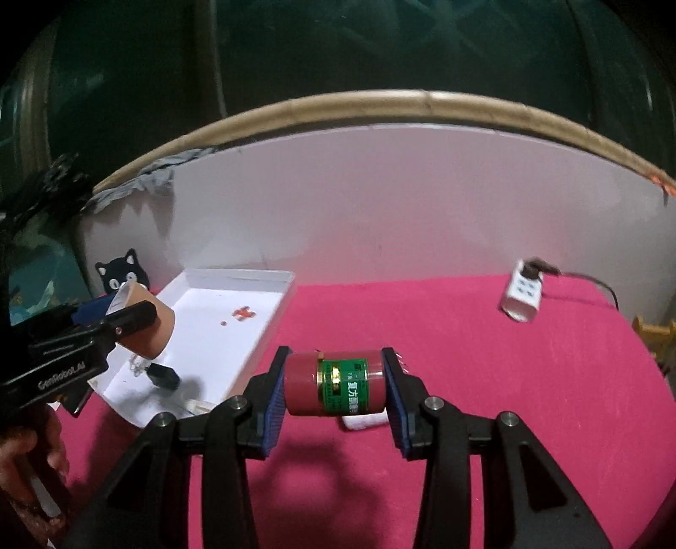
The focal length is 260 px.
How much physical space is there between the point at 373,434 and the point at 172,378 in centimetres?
24.9

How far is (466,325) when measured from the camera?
0.313 metres

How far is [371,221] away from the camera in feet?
1.240

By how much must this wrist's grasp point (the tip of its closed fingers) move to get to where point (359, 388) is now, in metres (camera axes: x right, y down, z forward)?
(0.008, 0.003, -0.036)

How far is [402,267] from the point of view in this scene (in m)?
0.411

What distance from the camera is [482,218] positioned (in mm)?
351

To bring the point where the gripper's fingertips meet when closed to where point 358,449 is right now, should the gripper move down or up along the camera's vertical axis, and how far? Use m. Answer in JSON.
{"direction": "down", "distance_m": 0.114}

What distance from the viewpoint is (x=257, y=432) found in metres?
0.066

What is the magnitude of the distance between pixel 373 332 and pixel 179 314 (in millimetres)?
340

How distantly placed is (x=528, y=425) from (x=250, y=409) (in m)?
0.263

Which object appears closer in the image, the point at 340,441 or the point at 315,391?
the point at 315,391

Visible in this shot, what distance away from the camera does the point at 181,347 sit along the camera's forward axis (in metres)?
0.339

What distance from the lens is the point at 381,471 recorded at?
182 millimetres

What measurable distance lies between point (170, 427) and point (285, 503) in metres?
0.175

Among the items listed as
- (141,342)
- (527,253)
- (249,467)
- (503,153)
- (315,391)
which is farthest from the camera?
(527,253)

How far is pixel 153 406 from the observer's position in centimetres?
24.7

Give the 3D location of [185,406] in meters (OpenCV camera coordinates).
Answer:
(-0.182, 0.147, 0.252)

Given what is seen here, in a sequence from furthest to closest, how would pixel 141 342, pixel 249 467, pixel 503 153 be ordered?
pixel 503 153 > pixel 249 467 > pixel 141 342

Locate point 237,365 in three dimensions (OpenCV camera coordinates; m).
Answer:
(-0.127, 0.104, 0.307)

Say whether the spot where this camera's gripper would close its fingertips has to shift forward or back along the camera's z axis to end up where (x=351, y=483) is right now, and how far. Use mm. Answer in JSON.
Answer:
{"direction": "forward", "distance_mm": 46}

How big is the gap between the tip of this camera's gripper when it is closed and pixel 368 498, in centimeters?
14.7

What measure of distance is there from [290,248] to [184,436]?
372 millimetres

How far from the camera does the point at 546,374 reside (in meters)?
0.216

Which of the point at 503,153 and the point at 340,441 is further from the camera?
the point at 503,153

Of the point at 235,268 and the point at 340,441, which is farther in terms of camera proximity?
the point at 235,268

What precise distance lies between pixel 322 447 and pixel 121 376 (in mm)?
330

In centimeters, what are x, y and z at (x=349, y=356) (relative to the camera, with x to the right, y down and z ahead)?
(0.6, 2.9, 10.4)
